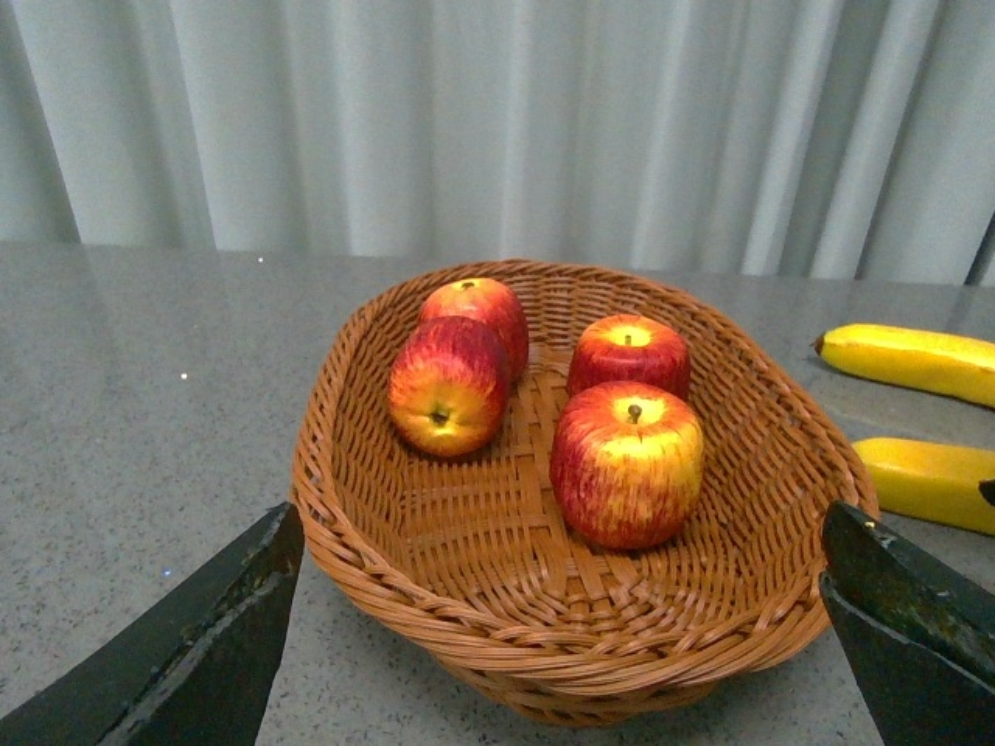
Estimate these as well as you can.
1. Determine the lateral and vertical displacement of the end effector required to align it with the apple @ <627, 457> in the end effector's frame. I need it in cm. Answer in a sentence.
The in-plane displacement from the gripper axis to the apple @ <627, 457> amounts to 4.4 cm right and 8.3 cm down.
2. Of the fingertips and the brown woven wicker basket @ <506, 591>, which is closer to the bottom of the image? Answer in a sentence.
The brown woven wicker basket @ <506, 591> is closer to the bottom edge than the fingertips.
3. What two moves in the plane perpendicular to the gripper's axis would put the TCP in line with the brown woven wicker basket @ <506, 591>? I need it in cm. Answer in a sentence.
Aligning the claw with the brown woven wicker basket @ <506, 591> in the end effector's frame takes 0.5 cm left and 13.6 cm down.
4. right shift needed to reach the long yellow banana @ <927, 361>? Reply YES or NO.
YES
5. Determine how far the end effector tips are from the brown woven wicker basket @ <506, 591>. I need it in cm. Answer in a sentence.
The straight-line distance between the gripper tips and the brown woven wicker basket @ <506, 591> is 17.1 cm.
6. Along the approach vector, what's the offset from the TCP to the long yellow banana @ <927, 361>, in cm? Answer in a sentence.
The gripper's remaining advance to be level with the long yellow banana @ <927, 361> is 30.5 cm.
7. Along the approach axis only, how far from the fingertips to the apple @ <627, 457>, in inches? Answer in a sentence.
The axial distance from the jaws to the apple @ <627, 457> is 4.9 in.
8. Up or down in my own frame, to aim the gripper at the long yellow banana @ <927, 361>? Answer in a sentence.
In gripper coordinates, pointing straight at the long yellow banana @ <927, 361> requires the gripper to move down.
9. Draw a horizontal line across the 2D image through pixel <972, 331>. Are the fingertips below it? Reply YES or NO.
YES.
